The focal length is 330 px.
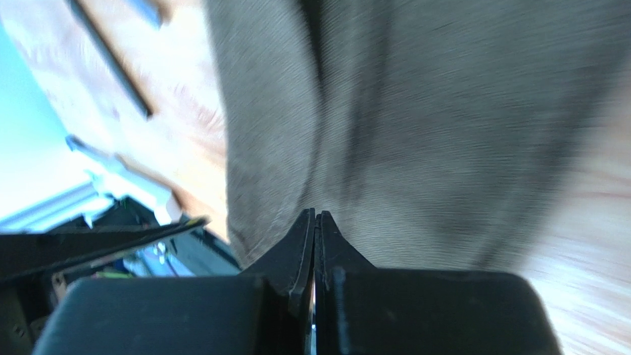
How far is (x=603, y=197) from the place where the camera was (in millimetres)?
99

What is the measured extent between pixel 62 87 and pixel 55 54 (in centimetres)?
8.2

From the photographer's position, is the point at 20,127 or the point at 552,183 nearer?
the point at 552,183

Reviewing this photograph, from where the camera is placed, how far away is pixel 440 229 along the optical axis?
0.14 metres

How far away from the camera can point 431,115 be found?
0.394ft

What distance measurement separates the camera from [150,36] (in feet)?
0.75

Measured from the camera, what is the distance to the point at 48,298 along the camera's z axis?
17.5 centimetres

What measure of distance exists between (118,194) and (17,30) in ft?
0.91

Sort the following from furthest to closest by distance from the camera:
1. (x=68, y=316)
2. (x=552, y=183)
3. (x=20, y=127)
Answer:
(x=20, y=127) → (x=552, y=183) → (x=68, y=316)

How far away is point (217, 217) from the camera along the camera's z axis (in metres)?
0.33

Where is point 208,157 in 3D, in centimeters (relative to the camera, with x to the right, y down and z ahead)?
(-8.9, -1.7, 27.0)

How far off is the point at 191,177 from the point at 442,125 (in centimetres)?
26.2

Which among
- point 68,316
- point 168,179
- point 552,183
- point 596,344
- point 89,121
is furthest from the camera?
point 89,121

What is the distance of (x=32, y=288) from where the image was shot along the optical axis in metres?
0.17

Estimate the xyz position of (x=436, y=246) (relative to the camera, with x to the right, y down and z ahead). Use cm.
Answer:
(5.5, 3.1, 14.7)

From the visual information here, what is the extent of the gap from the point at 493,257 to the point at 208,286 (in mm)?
133

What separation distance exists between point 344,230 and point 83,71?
0.37 meters

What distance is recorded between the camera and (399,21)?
11.1 cm

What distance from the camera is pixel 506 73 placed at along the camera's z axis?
98 mm

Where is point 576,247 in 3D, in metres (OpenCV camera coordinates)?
(0.091, 0.024, 0.112)

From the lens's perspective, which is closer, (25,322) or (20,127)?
(25,322)

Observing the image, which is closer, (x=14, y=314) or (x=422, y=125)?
(x=422, y=125)

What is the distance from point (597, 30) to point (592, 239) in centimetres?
6.7
